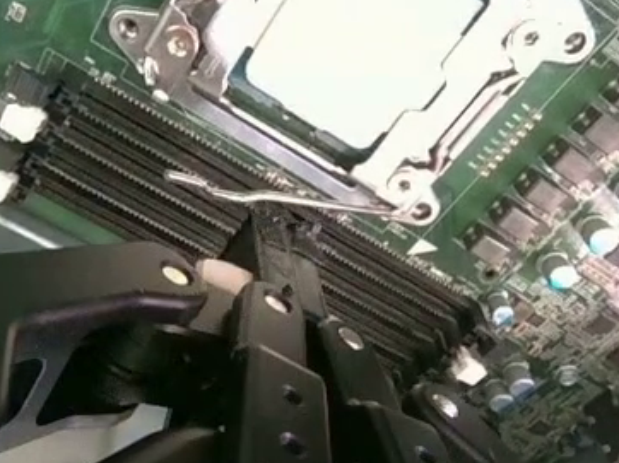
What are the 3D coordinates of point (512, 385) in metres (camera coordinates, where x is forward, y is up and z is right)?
(0.226, -0.050, 0.065)

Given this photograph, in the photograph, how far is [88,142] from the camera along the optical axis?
0.586 feet

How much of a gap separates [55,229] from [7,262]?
0.111 metres

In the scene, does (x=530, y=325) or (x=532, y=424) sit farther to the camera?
(x=532, y=424)

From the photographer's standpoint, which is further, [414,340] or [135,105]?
[414,340]

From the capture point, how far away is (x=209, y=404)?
0.098m

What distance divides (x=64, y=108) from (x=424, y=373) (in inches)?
5.33

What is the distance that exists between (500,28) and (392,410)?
104mm

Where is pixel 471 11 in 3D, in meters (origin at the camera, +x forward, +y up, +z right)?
(0.166, 0.050, 0.036)

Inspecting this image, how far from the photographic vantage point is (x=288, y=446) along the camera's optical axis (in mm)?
82

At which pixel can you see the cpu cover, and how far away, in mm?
(195,14), 162 mm

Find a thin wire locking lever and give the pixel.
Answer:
(279, 197)

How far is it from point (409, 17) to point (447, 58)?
1.4 cm

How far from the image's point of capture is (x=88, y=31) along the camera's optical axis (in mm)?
168

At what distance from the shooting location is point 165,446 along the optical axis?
0.259 feet

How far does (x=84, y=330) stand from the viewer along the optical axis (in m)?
0.090

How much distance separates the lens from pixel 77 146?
0.594 feet

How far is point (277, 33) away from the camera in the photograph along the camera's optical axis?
164 millimetres

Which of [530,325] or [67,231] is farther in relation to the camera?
[530,325]
